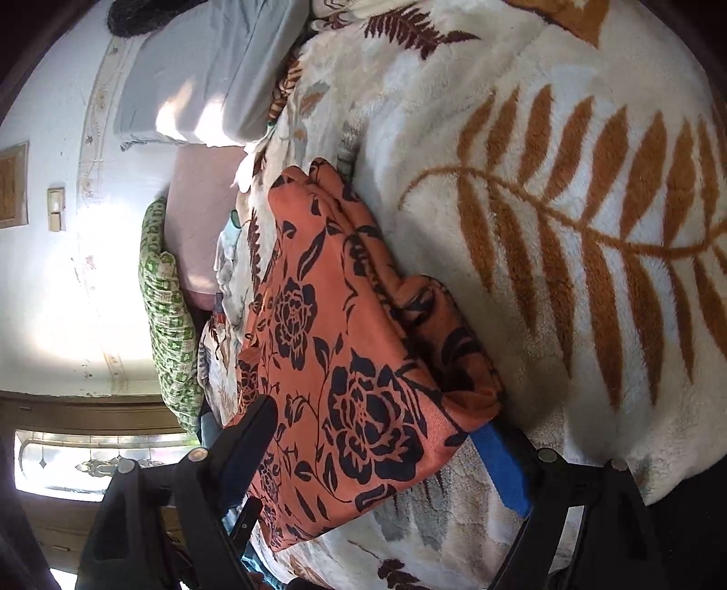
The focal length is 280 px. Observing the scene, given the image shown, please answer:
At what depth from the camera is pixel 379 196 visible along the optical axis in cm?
15.1

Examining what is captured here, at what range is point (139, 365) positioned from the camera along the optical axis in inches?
43.43

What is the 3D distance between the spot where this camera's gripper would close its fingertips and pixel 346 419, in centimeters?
2.8

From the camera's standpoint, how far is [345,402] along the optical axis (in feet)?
0.487

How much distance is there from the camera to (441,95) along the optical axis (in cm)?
10.5

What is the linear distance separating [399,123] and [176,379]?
0.892 meters

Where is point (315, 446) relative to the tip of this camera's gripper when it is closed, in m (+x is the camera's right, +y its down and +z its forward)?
(-0.037, 0.049, 0.044)

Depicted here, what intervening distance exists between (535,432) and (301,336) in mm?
171

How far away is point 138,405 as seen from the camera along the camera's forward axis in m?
1.071

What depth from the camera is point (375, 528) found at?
0.554 ft

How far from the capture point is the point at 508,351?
0.320ft

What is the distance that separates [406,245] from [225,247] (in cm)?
54.9

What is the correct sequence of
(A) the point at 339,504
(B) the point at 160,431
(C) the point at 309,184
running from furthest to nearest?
(B) the point at 160,431
(C) the point at 309,184
(A) the point at 339,504

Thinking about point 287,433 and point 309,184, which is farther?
point 287,433

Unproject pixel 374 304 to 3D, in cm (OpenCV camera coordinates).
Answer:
(0.3, -0.7, 12.9)

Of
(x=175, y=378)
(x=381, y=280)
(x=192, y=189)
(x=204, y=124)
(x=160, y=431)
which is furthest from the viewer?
(x=160, y=431)

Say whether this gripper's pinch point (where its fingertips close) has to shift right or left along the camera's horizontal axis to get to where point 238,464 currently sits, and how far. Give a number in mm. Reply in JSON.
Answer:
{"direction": "left", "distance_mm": 43}

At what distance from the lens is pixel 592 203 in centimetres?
6.6

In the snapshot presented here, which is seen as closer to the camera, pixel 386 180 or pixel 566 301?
pixel 566 301

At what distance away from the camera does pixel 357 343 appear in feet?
0.461

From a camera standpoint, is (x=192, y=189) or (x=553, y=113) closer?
(x=553, y=113)

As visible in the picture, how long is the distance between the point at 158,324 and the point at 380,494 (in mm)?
761

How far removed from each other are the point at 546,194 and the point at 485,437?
0.093 metres

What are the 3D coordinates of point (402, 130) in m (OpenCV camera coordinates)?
(0.018, -0.099, 0.121)

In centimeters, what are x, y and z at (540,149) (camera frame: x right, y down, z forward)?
(6.7, -6.7, 7.9)

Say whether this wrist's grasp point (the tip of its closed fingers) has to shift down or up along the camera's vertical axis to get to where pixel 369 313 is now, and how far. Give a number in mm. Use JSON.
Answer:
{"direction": "up", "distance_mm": 39}

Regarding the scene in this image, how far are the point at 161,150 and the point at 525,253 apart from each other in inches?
38.20
